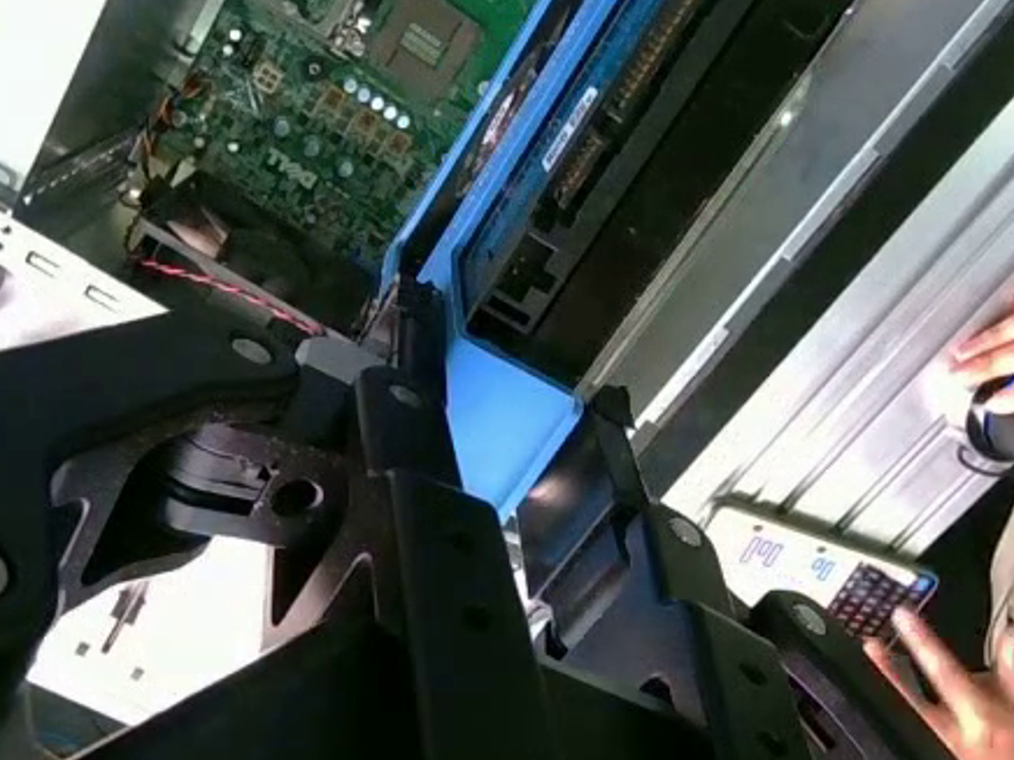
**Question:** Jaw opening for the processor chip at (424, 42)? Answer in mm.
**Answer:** 41

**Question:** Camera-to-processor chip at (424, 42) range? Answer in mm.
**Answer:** 425

